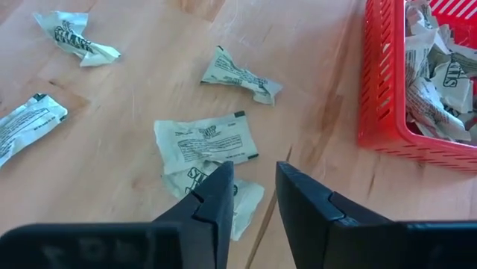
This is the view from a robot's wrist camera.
> How much reach is still needed along the approach axis to get level with the flat wrapper @ <205, 142>? (Unit: cm)
4.1 centimetres.
> Gripper aimed at the flat wrapper @ <205, 142>, within 1 centimetre?
No
